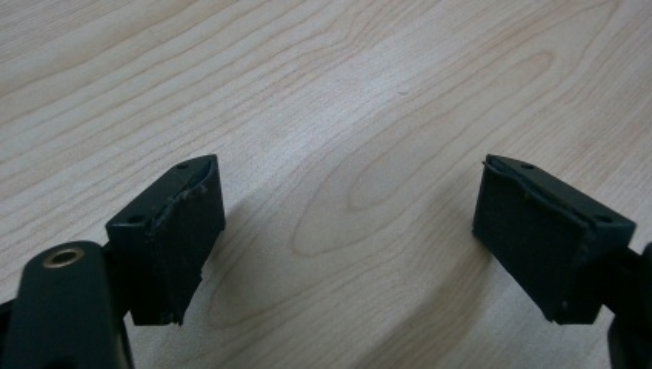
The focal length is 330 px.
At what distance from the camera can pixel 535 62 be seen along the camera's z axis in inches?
5.08

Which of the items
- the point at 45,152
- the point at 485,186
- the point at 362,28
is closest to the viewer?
the point at 485,186

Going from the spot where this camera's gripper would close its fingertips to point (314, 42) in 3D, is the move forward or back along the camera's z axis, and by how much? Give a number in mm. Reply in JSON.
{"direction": "forward", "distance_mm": 22}

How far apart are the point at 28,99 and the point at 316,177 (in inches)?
4.36

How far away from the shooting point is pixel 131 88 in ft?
0.406

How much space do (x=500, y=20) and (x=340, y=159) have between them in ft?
0.311

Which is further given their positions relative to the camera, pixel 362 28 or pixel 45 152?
pixel 362 28

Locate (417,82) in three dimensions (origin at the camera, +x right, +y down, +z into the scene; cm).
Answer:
(3.4, -3.8, 12.5)

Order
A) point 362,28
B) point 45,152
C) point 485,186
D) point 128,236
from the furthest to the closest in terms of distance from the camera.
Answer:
point 362,28 > point 45,152 > point 485,186 > point 128,236

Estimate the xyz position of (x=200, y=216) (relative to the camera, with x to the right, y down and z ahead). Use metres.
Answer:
(-0.029, 0.007, 0.076)

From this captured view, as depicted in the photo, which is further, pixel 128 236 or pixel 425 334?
pixel 425 334

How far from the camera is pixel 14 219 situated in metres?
0.103

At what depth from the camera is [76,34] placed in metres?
0.135

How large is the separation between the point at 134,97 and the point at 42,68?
1.63 inches

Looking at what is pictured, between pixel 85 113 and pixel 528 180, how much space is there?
0.141 m

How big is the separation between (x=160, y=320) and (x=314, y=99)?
86 mm

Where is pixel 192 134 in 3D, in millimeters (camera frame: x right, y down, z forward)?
(-46, -17, 115)

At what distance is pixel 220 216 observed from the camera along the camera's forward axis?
9.6 cm

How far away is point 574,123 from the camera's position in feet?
0.385

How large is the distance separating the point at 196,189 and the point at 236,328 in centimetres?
4.1

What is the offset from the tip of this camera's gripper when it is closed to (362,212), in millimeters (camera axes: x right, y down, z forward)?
(1, 7, -8)

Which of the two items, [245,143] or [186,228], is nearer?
[186,228]

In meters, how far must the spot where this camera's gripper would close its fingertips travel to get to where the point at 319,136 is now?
0.023

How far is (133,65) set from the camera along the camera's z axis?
0.128 m

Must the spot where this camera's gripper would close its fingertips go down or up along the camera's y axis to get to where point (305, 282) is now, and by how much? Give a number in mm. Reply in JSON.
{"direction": "down", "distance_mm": 26}

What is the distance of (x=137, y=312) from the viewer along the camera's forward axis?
0.212 ft

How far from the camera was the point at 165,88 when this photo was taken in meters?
0.124
